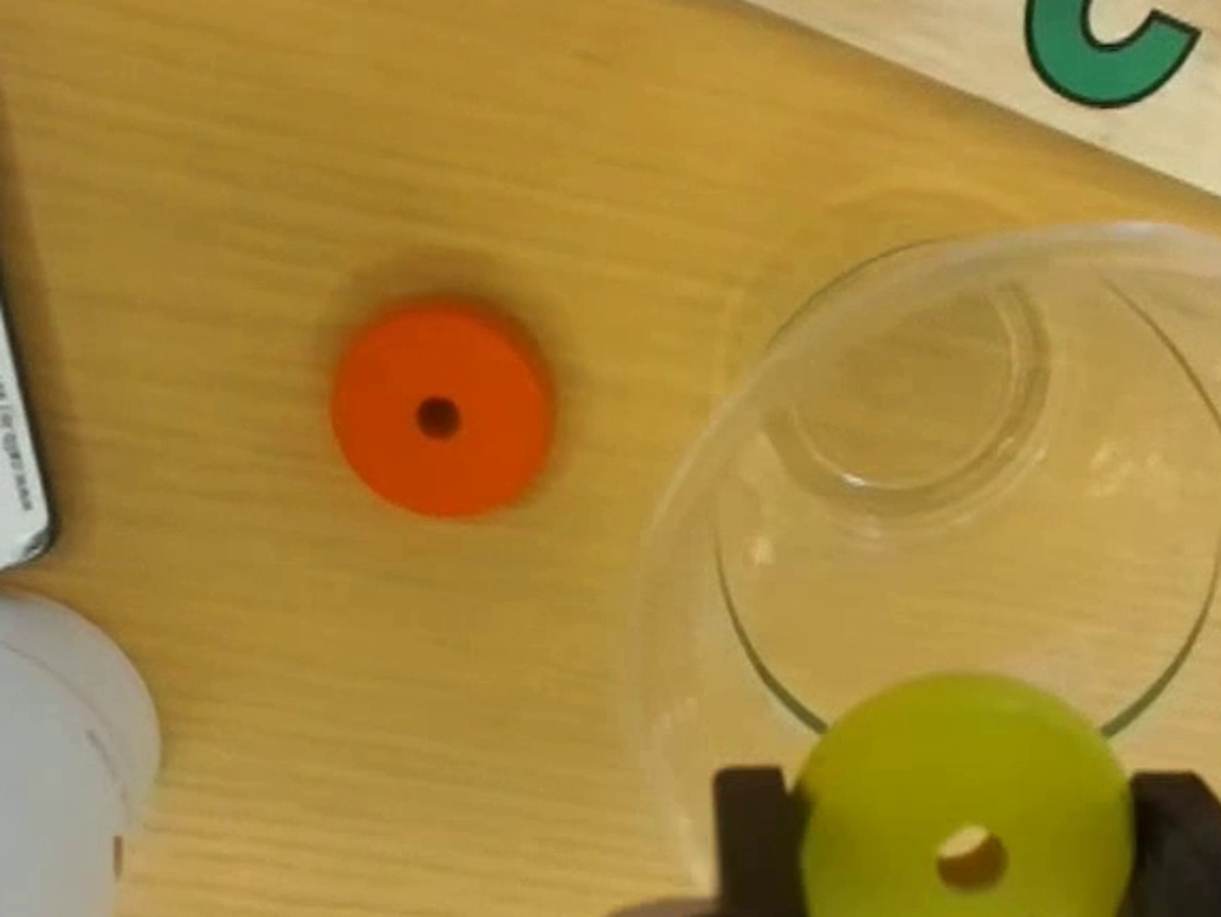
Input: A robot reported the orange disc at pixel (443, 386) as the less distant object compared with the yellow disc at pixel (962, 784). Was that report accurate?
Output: no
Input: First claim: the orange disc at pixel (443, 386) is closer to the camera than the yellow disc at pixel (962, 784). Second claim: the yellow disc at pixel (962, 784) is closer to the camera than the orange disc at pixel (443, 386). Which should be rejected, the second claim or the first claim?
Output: the first claim
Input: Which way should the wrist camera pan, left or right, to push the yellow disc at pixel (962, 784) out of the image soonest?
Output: left
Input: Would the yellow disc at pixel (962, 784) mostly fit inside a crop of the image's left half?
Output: no
